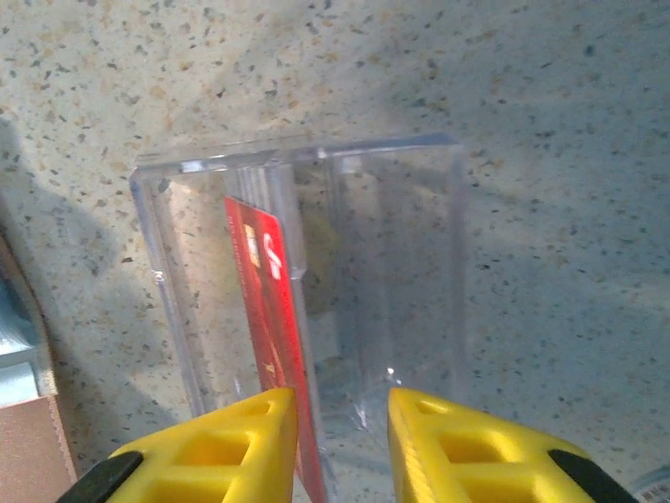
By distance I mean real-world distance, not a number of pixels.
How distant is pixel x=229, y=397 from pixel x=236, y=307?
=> approx. 38 millimeters
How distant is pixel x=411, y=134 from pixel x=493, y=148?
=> approx. 28 millimeters
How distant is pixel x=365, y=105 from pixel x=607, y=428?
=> approx. 170 millimeters
